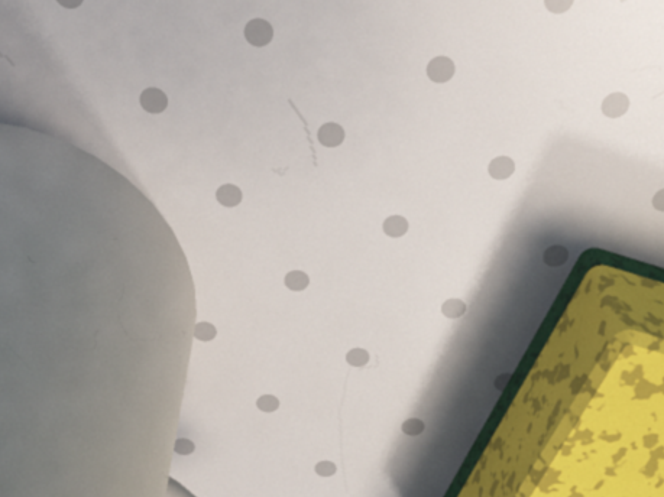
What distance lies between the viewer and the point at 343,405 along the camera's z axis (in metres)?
0.239

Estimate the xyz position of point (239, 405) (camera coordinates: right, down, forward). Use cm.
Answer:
(-2.2, 3.7, 23.9)

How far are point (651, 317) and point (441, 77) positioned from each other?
6.1 centimetres

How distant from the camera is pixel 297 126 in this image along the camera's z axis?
20.3 cm

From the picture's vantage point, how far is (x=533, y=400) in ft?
0.716

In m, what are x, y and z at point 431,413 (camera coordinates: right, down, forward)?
(0.024, 0.039, 0.241)

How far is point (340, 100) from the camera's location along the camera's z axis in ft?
0.655

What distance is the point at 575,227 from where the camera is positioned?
0.215 m

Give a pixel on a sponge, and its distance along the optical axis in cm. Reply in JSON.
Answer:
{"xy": [634, 463], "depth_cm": 20.6}

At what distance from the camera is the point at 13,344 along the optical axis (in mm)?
151

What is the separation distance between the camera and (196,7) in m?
0.190

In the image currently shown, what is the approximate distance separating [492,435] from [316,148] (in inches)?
3.21

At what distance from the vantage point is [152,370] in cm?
18.0
